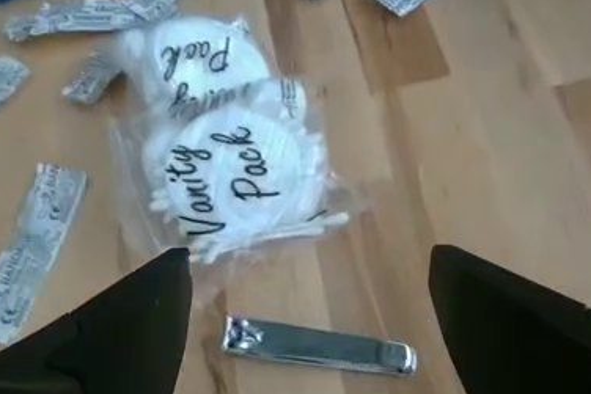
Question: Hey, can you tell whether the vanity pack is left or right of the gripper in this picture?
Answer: Left

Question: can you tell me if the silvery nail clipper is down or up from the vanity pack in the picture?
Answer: Down

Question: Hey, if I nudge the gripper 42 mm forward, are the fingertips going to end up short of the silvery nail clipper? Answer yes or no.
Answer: Yes

